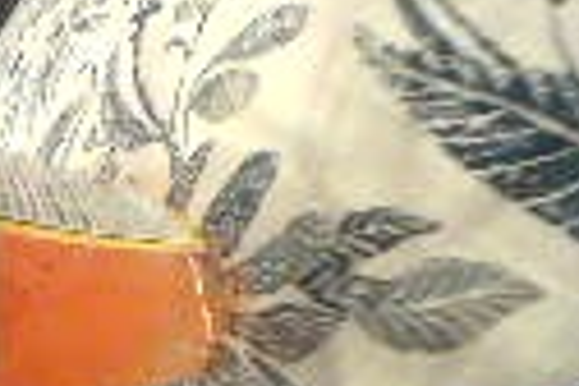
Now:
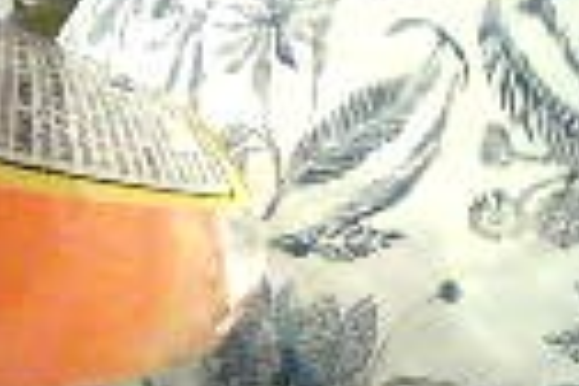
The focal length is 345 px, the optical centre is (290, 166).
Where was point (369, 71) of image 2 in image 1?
[64, 103]
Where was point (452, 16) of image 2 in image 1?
[102, 55]
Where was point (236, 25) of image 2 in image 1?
[34, 80]
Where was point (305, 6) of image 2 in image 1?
[58, 62]
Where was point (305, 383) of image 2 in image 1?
hidden
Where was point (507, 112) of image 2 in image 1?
[100, 116]
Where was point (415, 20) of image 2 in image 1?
[88, 63]
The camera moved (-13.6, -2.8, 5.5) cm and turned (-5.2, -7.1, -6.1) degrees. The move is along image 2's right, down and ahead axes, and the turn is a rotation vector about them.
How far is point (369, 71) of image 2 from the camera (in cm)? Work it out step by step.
Same point in image 1: (64, 103)
Lens distortion: too large to triangulate
Estimated depth ≈ 13.3 cm
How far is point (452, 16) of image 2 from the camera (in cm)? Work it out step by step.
Same point in image 1: (102, 55)
Lens distortion: too large to triangulate
Estimated depth ≈ 11.9 cm
